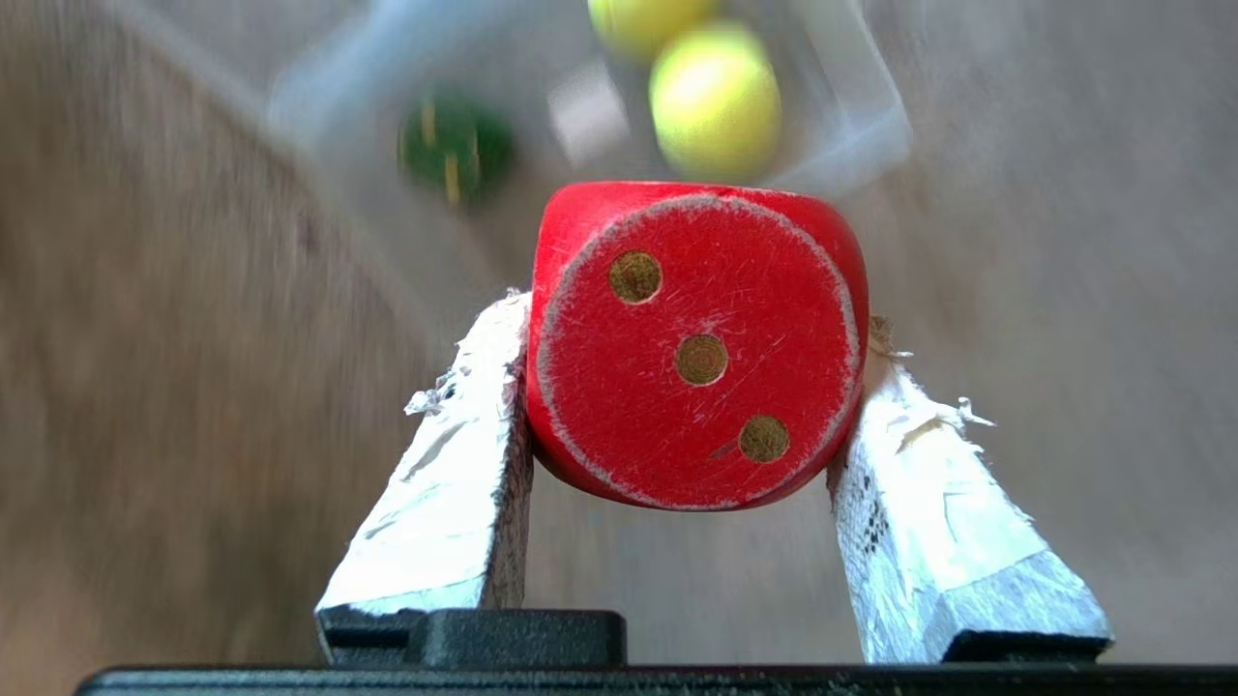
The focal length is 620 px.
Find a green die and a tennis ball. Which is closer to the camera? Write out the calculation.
Green die: pixel (453, 136), depth ≈ 37.8 cm
Tennis ball: pixel (716, 100), depth ≈ 31.7 cm
Depths: 31.7 < 37.8
Answer: tennis ball
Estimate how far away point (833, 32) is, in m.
0.319
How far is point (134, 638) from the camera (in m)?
0.542
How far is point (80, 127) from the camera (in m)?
0.423
